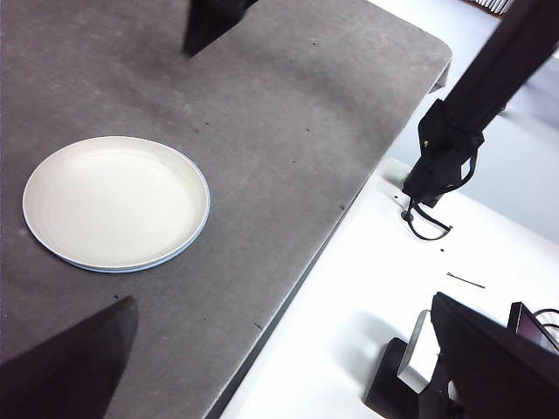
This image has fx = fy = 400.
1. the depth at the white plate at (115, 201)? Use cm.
50.3 centimetres
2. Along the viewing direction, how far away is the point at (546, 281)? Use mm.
575 millimetres
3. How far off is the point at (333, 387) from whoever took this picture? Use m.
0.427 metres
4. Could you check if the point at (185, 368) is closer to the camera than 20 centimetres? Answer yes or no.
No
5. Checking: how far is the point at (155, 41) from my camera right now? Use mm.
714 millimetres
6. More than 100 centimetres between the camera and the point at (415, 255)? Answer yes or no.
No
